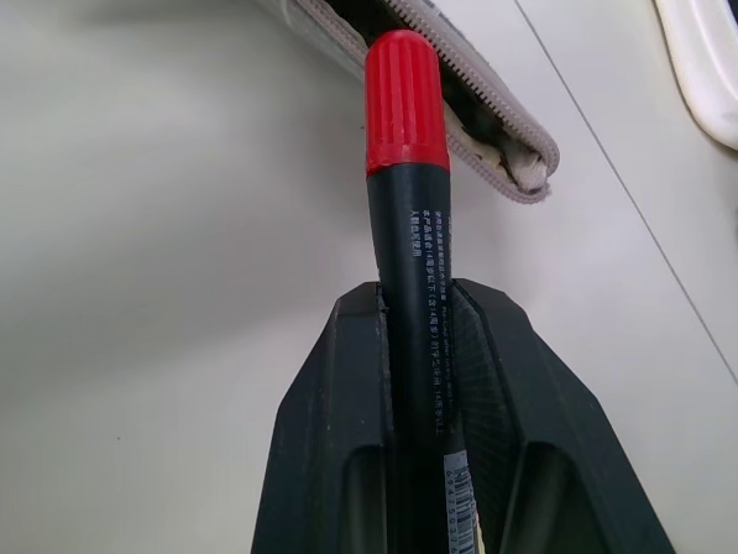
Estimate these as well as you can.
Distance of pixel [79, 329] relative to pixel [493, 408]? (Unit: mm) Answer in a sentence.
A string stretched from pixel [493, 408] to pixel [79, 329] would measure 126 millimetres.
Distance of pixel [409, 21] relative to the red marker at [407, 109]? (Unit: mm) Answer in a sentence.
A string stretched from the red marker at [407, 109] to pixel [409, 21] would measure 28 millimetres.
Distance of pixel [707, 313] relative to pixel [409, 230]? (Unit: mm) Answer in a sentence.
A string stretched from pixel [409, 230] to pixel [707, 313] would measure 239 millimetres.
Distance of pixel [1, 297] relative to pixel [396, 1]? (Unit: mm) Answer in a sentence.
A string stretched from pixel [396, 1] to pixel [1, 297] would measure 131 millimetres.
Checking: how far is pixel [79, 329] from my camera right now? (Unit: mm) Answer in a sentence.
The estimated depth of pixel [79, 329] from the camera is 141 millimetres.
Find the depth of the red marker at [407, 109]. (Unit: mm) Answer in a sentence.
The distance between the camera and the red marker at [407, 109] comes out to 93 millimetres.
